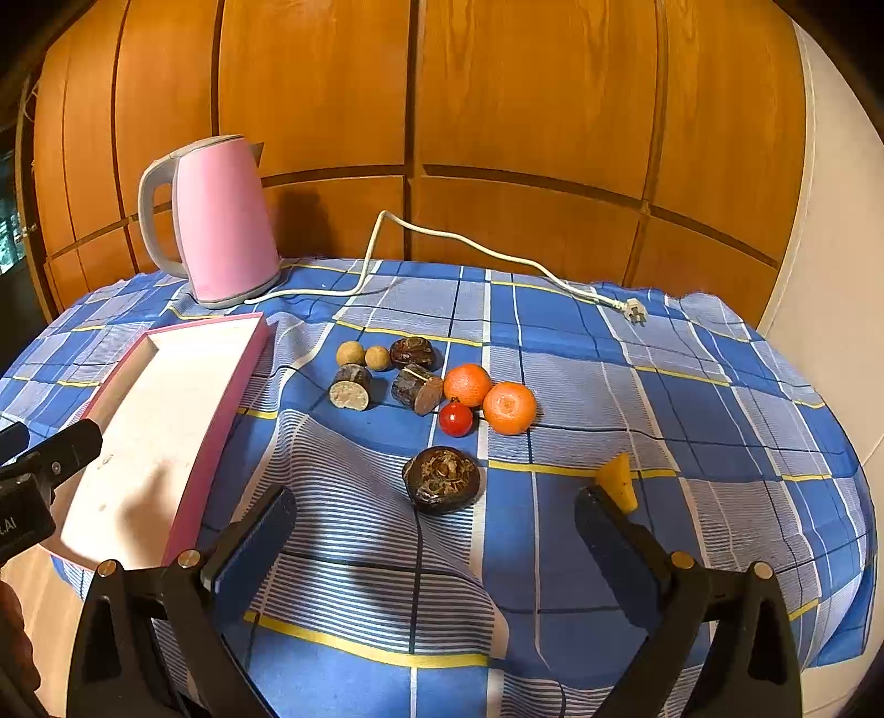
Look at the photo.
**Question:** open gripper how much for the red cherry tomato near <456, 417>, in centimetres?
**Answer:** 2.6 centimetres.

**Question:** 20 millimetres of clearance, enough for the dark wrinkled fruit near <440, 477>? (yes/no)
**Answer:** No.

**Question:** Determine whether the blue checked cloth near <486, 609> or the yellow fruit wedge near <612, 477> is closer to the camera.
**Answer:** The blue checked cloth.

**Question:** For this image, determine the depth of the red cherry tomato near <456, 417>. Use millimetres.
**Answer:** 254 millimetres.

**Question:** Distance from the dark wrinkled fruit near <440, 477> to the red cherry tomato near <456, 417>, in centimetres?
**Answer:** 6.0 centimetres.

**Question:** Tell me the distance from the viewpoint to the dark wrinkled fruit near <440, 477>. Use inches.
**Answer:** 8.1 inches.

